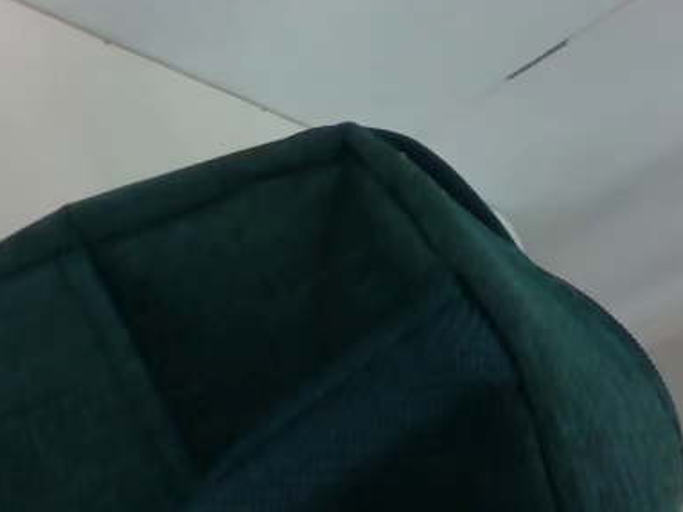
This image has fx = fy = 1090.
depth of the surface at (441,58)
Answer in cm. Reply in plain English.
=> 64.3 cm.
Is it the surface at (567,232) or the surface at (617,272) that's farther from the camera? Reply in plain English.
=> The surface at (617,272) is more distant.
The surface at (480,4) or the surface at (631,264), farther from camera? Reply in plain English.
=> The surface at (631,264) is further.
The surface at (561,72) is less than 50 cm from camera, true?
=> No.
